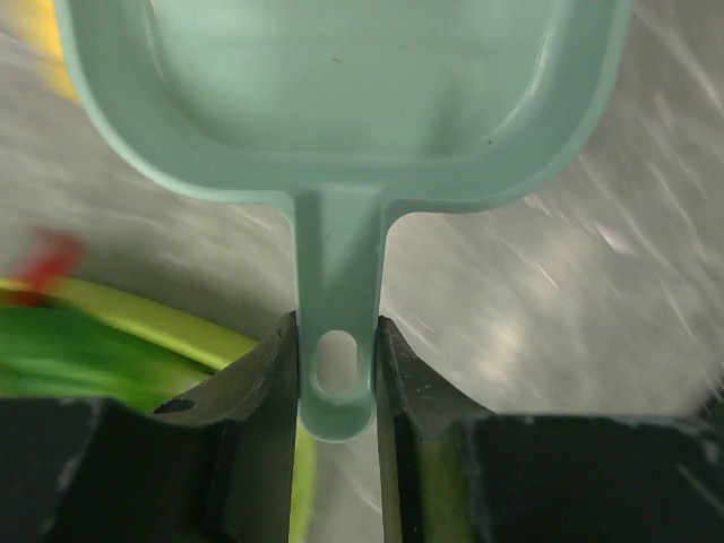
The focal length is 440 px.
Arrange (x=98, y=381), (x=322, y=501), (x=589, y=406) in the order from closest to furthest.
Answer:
(x=98, y=381) → (x=589, y=406) → (x=322, y=501)

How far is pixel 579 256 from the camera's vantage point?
322 mm

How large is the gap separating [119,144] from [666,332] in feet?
1.185

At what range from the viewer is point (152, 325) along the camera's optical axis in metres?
0.348

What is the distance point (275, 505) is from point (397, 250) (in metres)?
0.275

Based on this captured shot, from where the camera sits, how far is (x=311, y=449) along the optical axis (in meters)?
0.336

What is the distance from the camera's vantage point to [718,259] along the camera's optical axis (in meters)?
0.299

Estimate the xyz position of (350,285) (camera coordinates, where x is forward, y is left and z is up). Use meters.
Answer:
(0.133, 0.003, -0.003)

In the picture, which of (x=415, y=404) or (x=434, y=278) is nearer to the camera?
(x=415, y=404)

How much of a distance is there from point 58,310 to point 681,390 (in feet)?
1.553

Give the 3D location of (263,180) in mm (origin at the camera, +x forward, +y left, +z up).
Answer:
(127, 28, 27)

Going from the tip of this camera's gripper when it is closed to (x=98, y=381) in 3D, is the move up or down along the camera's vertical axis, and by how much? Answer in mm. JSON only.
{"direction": "down", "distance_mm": 58}

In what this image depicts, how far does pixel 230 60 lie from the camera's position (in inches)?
5.19

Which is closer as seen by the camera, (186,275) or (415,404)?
(415,404)

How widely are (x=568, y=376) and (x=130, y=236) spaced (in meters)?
0.407

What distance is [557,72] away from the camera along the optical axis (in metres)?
0.127

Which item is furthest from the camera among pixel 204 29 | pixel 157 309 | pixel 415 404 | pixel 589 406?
pixel 157 309

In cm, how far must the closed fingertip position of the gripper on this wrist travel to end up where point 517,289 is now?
22.9

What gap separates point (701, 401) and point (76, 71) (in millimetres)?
417

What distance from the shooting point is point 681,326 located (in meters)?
0.317

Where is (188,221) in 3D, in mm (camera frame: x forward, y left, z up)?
(398, 155, 48)

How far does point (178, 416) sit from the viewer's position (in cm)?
7.1

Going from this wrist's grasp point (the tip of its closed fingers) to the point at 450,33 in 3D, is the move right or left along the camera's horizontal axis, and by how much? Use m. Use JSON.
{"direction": "right", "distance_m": 0.033}

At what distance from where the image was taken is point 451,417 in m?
0.072

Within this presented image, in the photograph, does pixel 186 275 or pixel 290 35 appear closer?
pixel 290 35

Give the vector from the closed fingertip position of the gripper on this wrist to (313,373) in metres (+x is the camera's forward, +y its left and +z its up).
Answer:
(-0.006, 0.009, -0.014)

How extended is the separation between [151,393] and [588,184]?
34.9cm
